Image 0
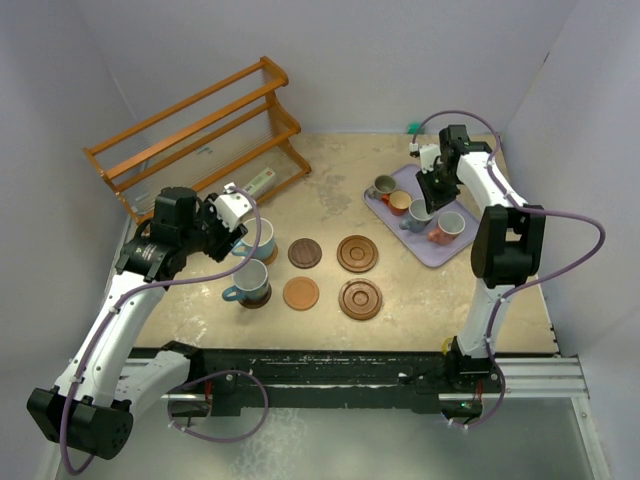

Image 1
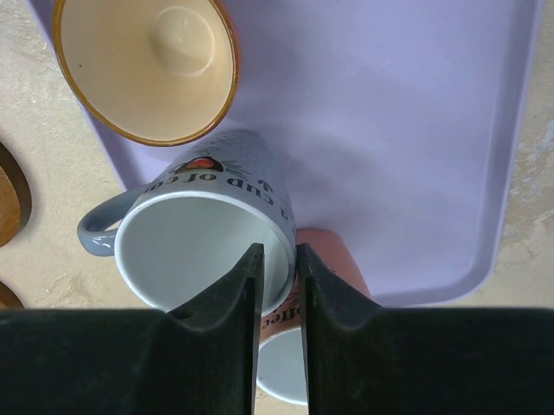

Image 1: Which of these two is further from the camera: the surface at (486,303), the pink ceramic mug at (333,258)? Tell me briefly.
The surface at (486,303) is deeper.

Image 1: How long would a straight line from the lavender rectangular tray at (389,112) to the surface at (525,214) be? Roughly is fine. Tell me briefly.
My estimate is 12 centimetres.

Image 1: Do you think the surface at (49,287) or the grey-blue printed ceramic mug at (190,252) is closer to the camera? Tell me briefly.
The closer one is the grey-blue printed ceramic mug at (190,252).

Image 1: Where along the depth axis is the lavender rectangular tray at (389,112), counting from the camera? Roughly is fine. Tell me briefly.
That's 18 centimetres.

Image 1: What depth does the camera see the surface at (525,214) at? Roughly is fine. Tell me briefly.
About 22 centimetres.

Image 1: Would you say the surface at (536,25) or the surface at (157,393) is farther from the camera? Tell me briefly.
It's the surface at (536,25).

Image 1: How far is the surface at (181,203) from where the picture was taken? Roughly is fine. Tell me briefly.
Approximately 15 centimetres.

